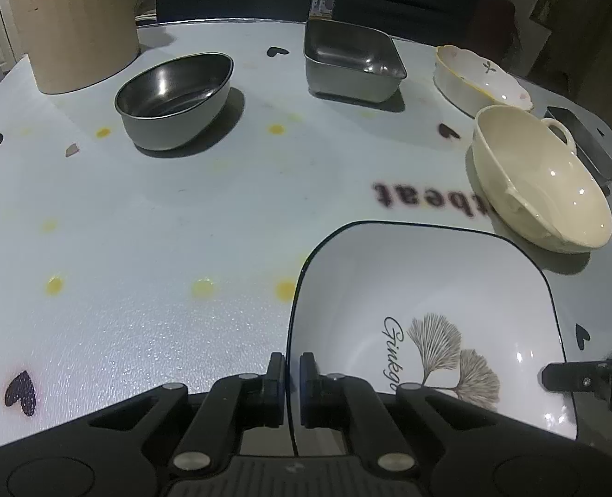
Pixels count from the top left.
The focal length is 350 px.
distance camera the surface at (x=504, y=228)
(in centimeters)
29.1 cm.
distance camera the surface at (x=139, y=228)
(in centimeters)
23.1 cm.
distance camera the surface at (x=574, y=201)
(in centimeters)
30.3 cm.
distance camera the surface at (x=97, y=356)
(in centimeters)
17.9 cm.
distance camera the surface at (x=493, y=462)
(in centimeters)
5.2 cm.
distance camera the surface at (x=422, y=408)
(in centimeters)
7.9 cm.
